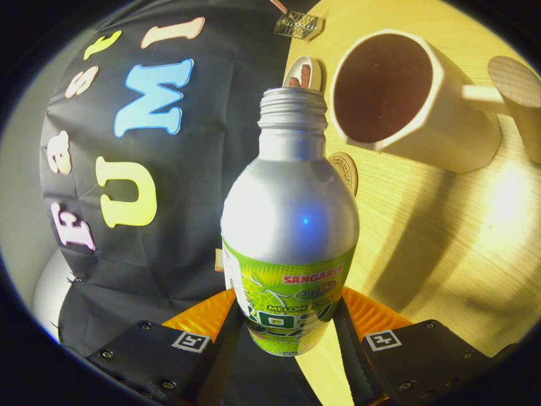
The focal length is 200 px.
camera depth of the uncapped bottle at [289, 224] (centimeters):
7.2
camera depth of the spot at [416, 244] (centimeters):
16.5
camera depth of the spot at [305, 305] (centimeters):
8.7
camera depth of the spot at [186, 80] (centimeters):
55.8
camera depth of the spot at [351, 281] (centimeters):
26.1
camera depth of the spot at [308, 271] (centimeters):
7.6
